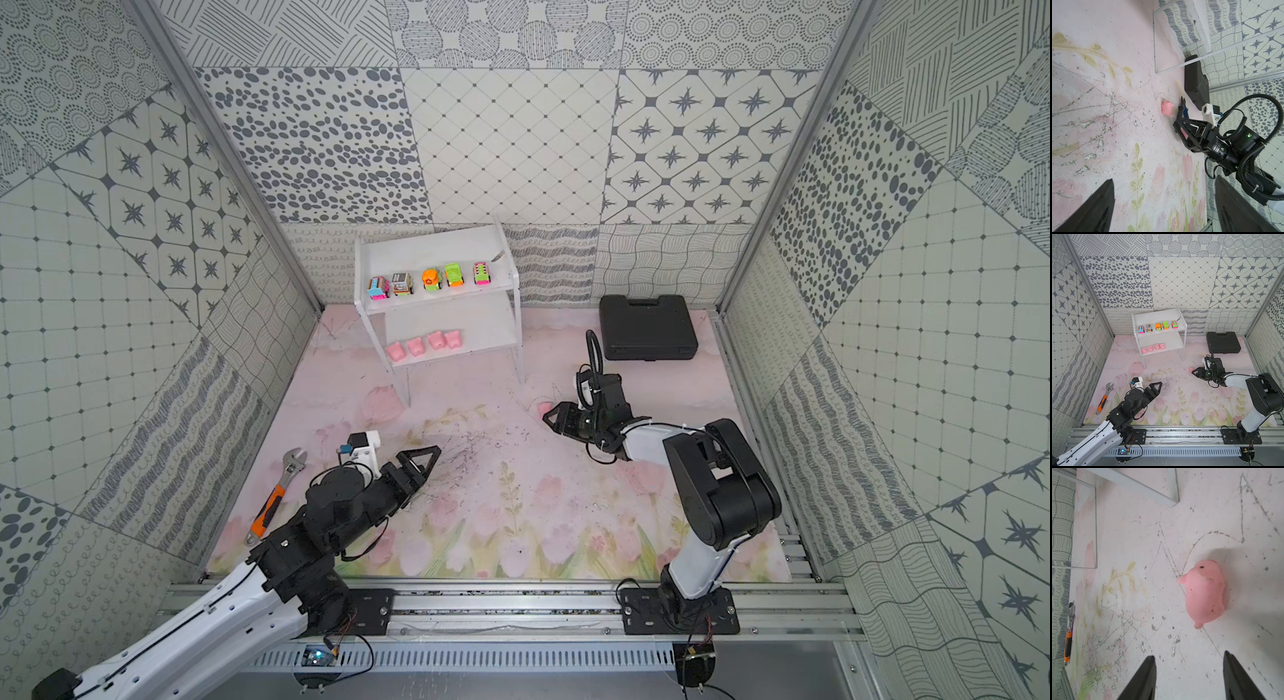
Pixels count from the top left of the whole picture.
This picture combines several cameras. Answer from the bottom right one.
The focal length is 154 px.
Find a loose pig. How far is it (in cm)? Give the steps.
Location: (1204, 594)
Edges: (1185, 601), (1225, 581)
Apparent size = √((1225 - 1185)² + (601 - 581)²) = 45 px
Physical size ≈ 3.4 cm
Depth = focal length · physical size / apparent size = 154 · 3.4 / 45 = 11.6 cm
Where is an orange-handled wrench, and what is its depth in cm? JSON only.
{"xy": [1068, 639], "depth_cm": 50.5}
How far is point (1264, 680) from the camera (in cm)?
10.2
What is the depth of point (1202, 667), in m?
0.14
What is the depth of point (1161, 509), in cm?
19.3
